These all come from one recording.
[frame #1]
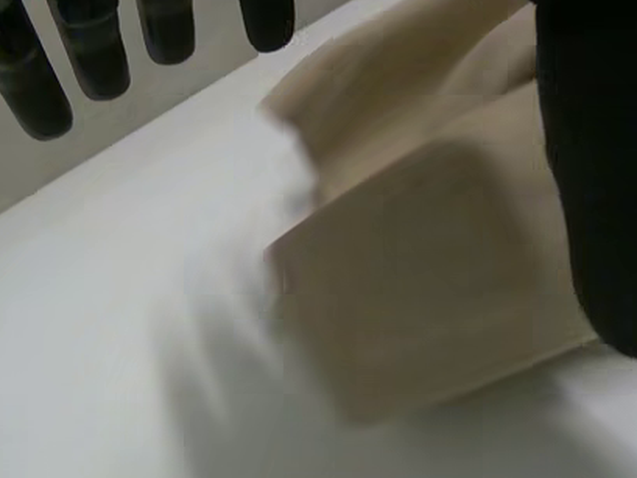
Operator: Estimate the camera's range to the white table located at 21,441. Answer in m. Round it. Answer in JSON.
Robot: {"answer_m": 0.32}
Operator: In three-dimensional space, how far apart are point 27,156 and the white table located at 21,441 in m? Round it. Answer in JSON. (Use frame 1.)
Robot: {"answer_m": 0.38}
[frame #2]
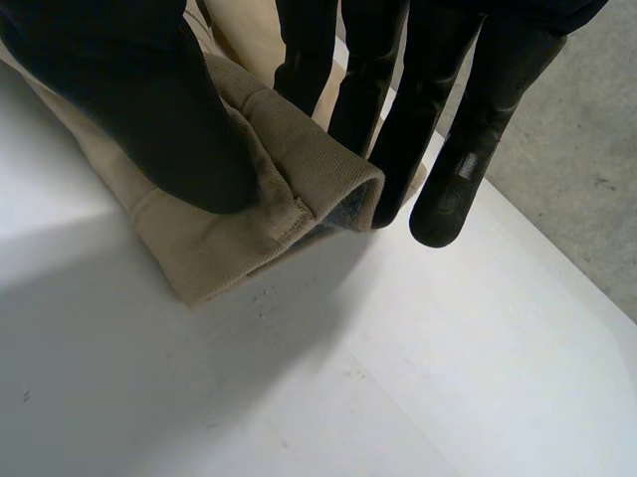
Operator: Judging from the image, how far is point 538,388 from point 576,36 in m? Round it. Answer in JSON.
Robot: {"answer_m": 0.47}
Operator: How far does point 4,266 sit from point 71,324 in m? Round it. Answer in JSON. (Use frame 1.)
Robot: {"answer_m": 0.16}
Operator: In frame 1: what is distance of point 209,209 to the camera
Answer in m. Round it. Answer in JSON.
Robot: {"answer_m": 0.44}
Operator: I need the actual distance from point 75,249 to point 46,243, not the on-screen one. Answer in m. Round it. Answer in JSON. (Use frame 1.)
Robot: {"answer_m": 0.05}
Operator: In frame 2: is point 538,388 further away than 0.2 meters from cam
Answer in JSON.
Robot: {"answer": true}
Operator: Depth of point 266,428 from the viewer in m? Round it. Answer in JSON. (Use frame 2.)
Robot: {"answer_m": 0.21}
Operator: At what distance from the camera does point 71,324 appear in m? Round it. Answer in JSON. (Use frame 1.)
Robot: {"answer_m": 0.40}
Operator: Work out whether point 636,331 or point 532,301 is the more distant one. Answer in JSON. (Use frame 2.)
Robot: {"answer": "point 636,331"}
